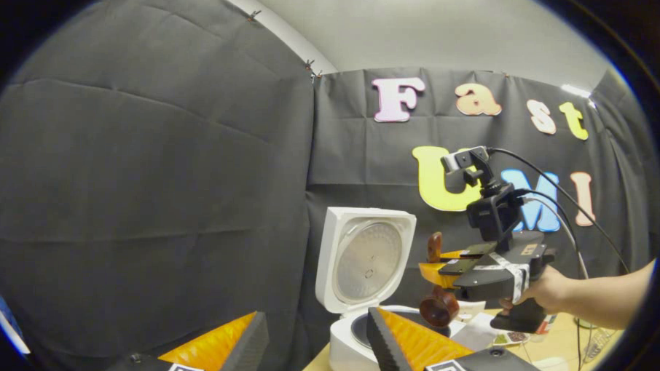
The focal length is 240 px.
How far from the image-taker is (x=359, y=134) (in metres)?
1.192

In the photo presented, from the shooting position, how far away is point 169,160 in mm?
549

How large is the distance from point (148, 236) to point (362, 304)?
1.964 feet

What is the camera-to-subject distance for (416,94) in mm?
1160

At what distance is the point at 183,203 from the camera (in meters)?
0.591

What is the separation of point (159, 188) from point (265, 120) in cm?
57.5

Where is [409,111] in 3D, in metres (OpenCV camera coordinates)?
(0.428, -0.459, 1.146)

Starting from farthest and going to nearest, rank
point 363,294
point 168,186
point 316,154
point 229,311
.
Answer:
1. point 316,154
2. point 229,311
3. point 168,186
4. point 363,294

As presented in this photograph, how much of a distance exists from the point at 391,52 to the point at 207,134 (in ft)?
9.428

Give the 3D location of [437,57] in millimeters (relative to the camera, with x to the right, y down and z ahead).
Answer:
(1411, -1941, 2377)

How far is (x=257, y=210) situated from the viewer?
0.881 m

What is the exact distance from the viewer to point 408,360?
0.071m

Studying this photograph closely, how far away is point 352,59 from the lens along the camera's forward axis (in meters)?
2.854

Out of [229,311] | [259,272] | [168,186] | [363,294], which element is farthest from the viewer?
[259,272]

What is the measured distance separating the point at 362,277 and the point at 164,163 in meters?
0.628

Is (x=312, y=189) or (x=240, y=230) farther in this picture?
(x=312, y=189)

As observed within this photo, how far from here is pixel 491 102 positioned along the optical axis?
0.990 meters

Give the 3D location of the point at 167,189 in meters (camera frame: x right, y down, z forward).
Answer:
(-0.458, -0.001, 0.543)

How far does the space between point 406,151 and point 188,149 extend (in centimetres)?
93.2

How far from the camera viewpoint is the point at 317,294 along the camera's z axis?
44.0 cm

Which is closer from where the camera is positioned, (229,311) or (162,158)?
(162,158)

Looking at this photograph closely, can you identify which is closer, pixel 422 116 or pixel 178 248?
pixel 178 248

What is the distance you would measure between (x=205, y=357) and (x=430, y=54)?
3.376 metres
